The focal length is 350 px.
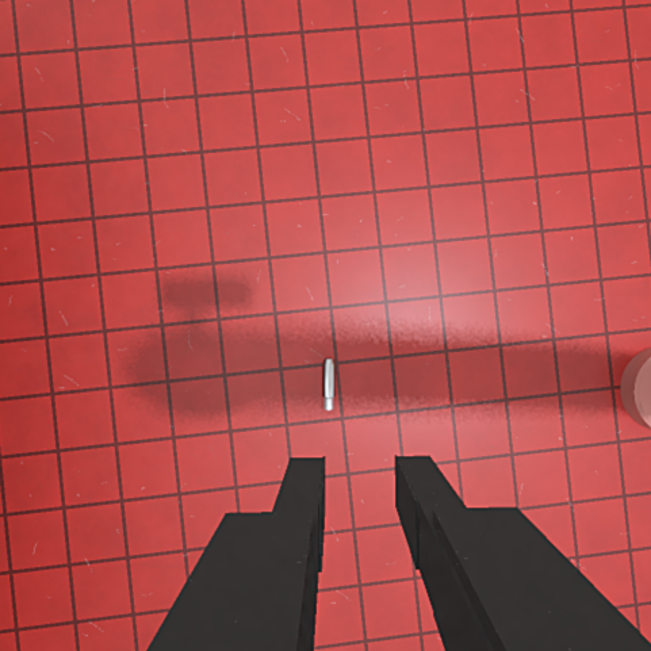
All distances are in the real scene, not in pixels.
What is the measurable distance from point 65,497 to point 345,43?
21.48 inches

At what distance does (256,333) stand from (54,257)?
0.217 m

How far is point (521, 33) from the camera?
0.349m

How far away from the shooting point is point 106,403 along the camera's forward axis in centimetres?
36.5

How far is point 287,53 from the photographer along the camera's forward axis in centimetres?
35.6

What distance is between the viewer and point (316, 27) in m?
0.355

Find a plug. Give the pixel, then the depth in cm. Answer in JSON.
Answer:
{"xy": [328, 383], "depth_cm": 34.4}

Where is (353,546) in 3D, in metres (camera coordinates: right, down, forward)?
(0.030, 0.228, 0.359)

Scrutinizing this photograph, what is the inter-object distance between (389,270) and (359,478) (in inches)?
8.59

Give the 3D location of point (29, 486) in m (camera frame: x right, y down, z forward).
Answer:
(-0.296, 0.162, 0.368)

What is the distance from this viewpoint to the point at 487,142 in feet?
1.151

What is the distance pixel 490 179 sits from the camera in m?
0.351

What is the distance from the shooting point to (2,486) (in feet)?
1.209

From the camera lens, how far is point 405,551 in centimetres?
35.8

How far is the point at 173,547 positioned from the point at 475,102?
1.825 ft
